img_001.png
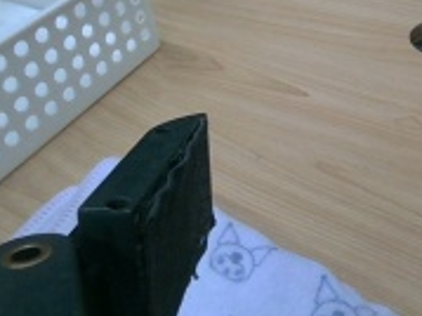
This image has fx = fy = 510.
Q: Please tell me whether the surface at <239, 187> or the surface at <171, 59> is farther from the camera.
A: surface at <171, 59>
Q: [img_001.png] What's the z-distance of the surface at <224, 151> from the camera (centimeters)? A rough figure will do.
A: 32
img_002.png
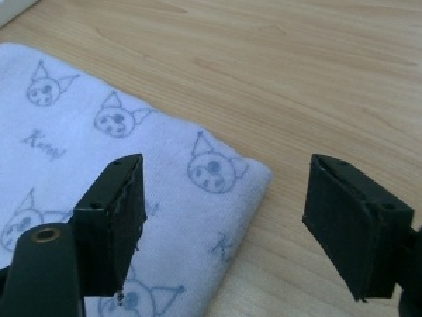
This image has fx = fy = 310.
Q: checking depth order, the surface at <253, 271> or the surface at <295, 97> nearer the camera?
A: surface at <253, 271>
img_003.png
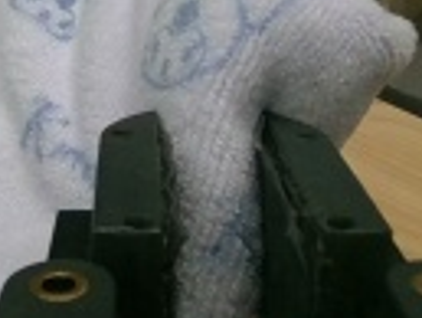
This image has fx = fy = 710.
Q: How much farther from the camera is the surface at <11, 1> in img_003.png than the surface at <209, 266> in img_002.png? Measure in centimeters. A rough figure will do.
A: 3
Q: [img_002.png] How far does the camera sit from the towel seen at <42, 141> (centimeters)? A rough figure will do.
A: 14
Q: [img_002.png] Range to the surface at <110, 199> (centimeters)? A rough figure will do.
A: 7
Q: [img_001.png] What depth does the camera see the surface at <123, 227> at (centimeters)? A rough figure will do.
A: 7
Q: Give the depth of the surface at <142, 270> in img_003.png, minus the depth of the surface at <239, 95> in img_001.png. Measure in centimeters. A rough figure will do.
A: -28
